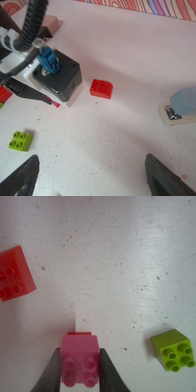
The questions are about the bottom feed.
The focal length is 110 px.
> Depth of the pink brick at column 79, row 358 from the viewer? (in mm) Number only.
84
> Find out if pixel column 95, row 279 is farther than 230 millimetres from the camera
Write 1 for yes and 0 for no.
0
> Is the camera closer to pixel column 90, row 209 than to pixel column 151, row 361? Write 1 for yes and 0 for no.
1
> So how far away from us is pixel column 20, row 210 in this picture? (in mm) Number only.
97
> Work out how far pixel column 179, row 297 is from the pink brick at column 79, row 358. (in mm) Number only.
128
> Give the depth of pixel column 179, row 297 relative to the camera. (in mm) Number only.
144
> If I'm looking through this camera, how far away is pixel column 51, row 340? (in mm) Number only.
136
